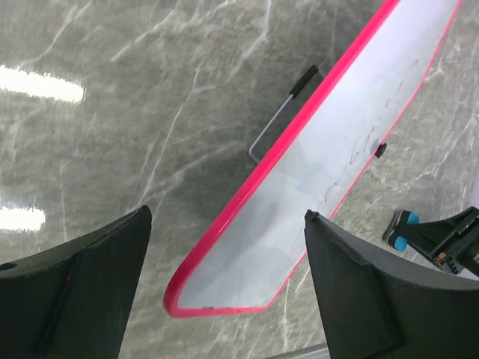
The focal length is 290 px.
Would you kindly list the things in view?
Pink-edged white board, dark gripper fingers, black device with a blue-tipped part, grey marbled surface
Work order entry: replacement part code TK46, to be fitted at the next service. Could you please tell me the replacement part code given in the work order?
The replacement part code is TK46.
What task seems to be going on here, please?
The gripper seems to be working with the pink-edged white board, perhaps to handle or wipe it.
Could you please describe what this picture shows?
A wrist or gripper camera looks down past two dark gripper fingers at a white panel with a pink-red border on a grey marble-patterned surface, with a black gripper-like device at the right.
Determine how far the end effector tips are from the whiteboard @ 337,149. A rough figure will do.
About 0.13 m.
